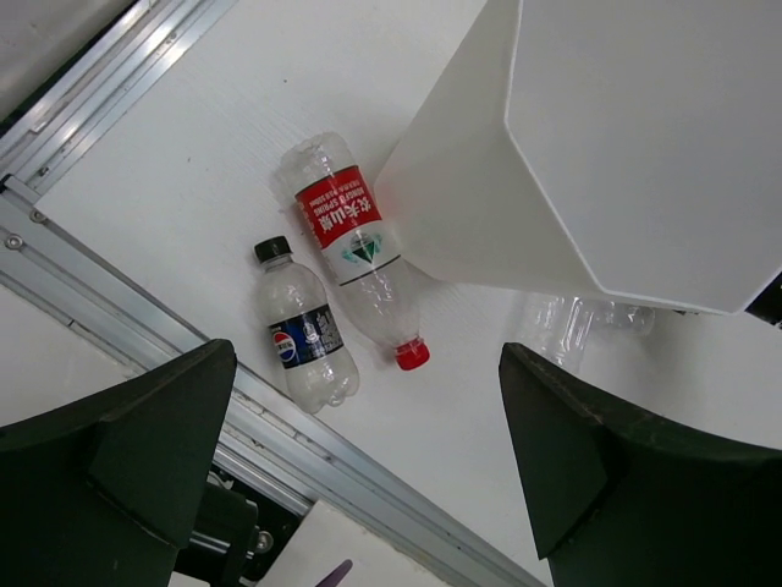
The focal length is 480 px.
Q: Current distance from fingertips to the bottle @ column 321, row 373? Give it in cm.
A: 26.9 cm
